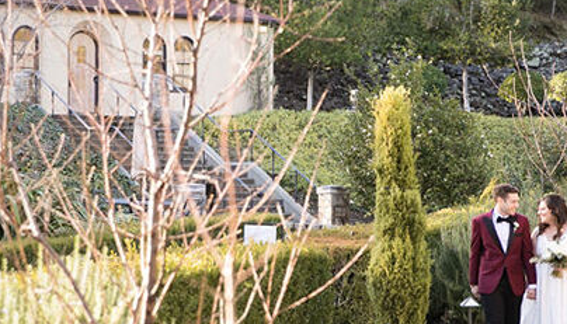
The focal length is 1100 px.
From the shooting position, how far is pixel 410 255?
33.2 ft

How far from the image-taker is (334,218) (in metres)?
19.0

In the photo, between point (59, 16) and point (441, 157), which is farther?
point (59, 16)

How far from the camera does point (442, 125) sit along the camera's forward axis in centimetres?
1952

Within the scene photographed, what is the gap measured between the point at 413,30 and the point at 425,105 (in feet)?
76.1

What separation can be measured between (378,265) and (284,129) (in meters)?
19.6

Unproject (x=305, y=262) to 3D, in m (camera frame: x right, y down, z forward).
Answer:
(0.19, 0.88, 9.64)

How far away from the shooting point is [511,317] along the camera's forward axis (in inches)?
402

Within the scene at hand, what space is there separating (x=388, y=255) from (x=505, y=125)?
22.4m

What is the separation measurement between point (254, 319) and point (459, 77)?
38015 millimetres

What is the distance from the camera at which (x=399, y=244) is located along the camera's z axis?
10.1 metres

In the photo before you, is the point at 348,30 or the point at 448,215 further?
the point at 348,30

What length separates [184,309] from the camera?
758 cm

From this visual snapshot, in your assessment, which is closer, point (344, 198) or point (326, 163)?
point (344, 198)

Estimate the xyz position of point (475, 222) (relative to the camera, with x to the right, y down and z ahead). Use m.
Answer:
(1.76, 0.56, 10.23)

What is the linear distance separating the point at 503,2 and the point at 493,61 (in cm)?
230

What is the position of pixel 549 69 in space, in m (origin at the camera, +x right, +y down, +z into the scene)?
(10.87, -3.78, 45.79)

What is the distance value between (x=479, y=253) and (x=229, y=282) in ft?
22.7

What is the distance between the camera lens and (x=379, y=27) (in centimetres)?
4143

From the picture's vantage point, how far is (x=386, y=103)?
10.3m

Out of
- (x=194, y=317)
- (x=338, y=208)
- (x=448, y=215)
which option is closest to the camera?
(x=194, y=317)

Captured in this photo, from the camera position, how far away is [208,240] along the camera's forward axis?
3774mm

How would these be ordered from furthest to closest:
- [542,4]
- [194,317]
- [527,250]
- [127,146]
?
[542,4], [127,146], [527,250], [194,317]
